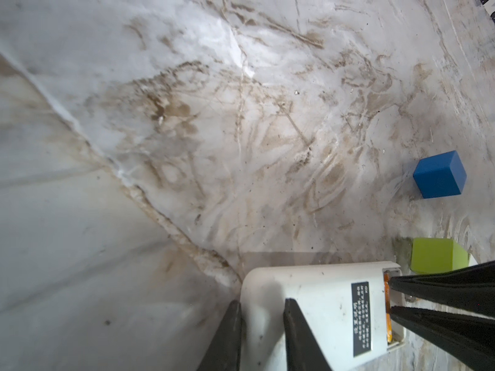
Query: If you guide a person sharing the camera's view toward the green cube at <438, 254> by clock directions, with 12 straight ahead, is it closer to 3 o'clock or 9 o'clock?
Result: 3 o'clock
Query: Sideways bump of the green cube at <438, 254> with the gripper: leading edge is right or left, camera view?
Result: Right
